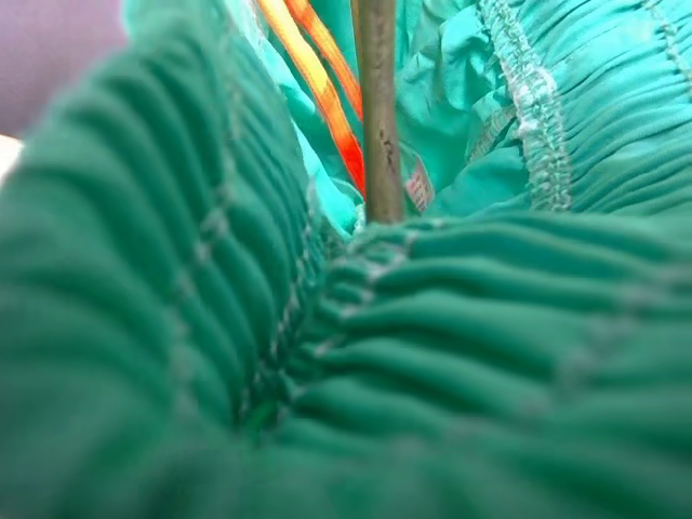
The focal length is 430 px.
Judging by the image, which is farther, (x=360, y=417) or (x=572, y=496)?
(x=360, y=417)

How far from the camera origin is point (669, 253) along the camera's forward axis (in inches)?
3.77

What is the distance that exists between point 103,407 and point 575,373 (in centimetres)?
9.2

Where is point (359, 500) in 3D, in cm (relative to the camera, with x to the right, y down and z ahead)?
(0.3, 4.5, 7.8)

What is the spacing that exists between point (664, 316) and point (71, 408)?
0.377 feet

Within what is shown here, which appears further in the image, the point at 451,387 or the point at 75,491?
the point at 451,387

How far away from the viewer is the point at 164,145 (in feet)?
0.351

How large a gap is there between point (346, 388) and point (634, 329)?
0.214 ft

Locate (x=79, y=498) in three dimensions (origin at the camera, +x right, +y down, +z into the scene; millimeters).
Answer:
(-42, 39, 67)

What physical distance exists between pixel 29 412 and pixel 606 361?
106 mm

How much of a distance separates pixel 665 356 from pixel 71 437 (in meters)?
0.108

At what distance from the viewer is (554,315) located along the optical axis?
96 millimetres

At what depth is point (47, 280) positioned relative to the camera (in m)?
0.079

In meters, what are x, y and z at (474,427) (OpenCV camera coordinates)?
(0.027, 0.035, 0.087)

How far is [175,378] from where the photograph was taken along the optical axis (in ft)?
0.316

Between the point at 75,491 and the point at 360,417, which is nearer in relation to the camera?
the point at 75,491

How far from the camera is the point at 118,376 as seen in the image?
0.083m

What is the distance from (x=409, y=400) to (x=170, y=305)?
0.201ft

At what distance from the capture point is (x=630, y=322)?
89 mm

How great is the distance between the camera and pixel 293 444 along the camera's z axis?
0.332 feet

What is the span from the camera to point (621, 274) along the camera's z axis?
0.326ft
